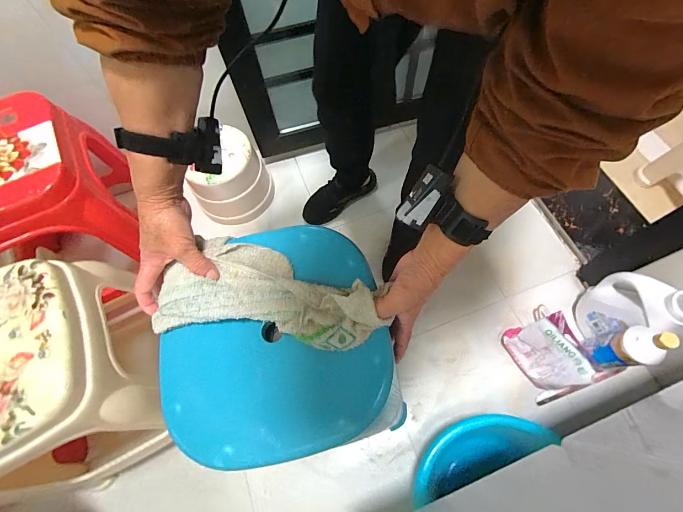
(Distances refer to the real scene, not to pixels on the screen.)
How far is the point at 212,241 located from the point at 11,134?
0.55 meters

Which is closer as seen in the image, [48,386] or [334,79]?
[48,386]

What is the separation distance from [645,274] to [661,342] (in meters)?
0.16

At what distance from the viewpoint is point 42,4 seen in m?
0.77

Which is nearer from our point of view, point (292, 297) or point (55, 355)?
point (292, 297)

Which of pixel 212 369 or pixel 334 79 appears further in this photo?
pixel 334 79

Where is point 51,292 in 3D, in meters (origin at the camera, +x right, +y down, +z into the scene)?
(-0.446, 0.056, 0.498)

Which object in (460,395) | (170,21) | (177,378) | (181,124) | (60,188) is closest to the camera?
(170,21)

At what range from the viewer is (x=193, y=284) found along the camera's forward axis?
0.40 metres

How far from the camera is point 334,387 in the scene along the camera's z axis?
387mm

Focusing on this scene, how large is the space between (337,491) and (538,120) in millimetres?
842

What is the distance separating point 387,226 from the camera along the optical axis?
3.366 ft

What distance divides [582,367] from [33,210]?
44.17 inches

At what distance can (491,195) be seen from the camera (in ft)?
1.06

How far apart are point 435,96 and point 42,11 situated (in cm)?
95.0

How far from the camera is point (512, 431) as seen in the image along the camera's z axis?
0.57 m

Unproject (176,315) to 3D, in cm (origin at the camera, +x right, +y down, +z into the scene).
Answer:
(-20.7, 7.5, 40.6)

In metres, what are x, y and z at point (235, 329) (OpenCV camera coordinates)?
(-0.137, 0.095, 0.420)

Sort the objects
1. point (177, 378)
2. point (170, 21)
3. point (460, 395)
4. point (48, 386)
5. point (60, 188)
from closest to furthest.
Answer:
point (170, 21), point (177, 378), point (48, 386), point (60, 188), point (460, 395)

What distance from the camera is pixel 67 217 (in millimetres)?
627

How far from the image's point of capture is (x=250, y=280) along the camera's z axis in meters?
0.42

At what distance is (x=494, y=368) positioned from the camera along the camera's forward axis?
2.740ft

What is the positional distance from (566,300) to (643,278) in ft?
0.73
